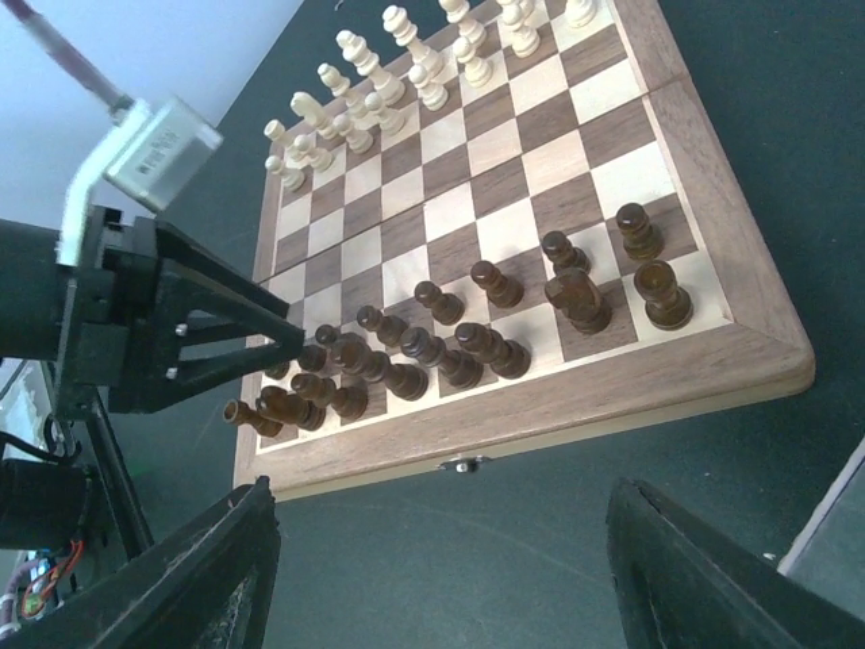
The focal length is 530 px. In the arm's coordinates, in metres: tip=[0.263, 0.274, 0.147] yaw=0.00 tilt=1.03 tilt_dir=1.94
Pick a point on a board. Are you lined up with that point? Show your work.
Board: at (587, 127)
Where the gripper would land if it went straight down: (630, 554)
Error right in the image ~ 0.018 m (as if seen from straight overhead; perspective puts the point's pixel left of the landing spot)
Error up in the image ~ 0.185 m
Image right, in the arm's axes = (cos(yaw), sin(yaw)) = (cos(0.00), sin(0.00)) = (1.000, 0.000)
Image up, in the arm's axes = (-sin(yaw), cos(yaw)) = (0.000, 1.000)
Move = error right * image right + error up * image up = 0.018 * (1.000, 0.000) + 0.185 * (0.000, 1.000) = (0.018, 0.185) m
New position = tip + move = (0.263, 0.274) + (0.018, 0.185) = (0.281, 0.459) m
Length of the move = sqrt(0.018**2 + 0.185**2) = 0.186 m
Lined up (within 0.02 m)? 0.186 >= 0.02, so no
